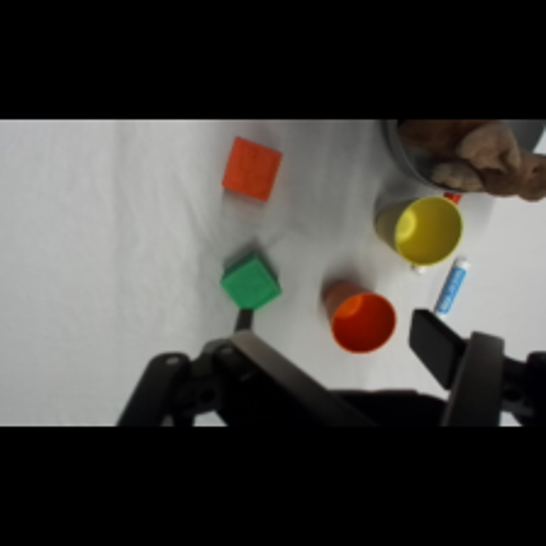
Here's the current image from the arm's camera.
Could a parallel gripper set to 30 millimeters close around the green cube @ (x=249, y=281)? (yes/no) No.
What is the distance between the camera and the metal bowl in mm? 346 millimeters.
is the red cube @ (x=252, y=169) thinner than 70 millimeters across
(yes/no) Yes.
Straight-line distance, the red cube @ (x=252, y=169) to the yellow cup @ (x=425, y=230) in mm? 243 millimeters.
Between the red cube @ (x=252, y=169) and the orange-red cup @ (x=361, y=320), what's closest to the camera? The red cube.
